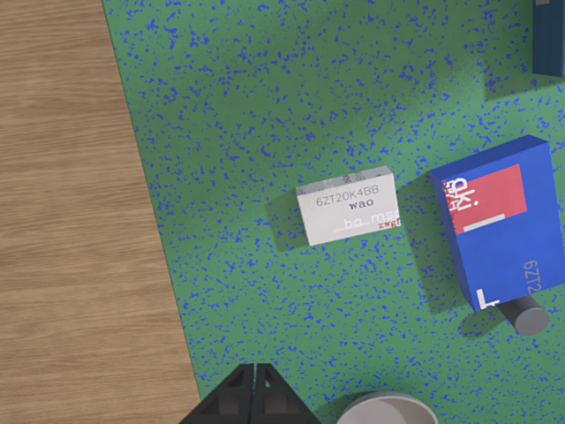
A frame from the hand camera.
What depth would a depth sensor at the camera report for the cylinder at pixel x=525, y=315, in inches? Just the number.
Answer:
13.0
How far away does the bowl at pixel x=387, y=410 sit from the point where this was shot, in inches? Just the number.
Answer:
16.2
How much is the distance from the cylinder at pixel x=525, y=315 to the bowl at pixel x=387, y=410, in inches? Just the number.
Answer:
6.8
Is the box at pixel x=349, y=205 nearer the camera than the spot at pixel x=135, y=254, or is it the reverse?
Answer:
box at pixel x=349, y=205
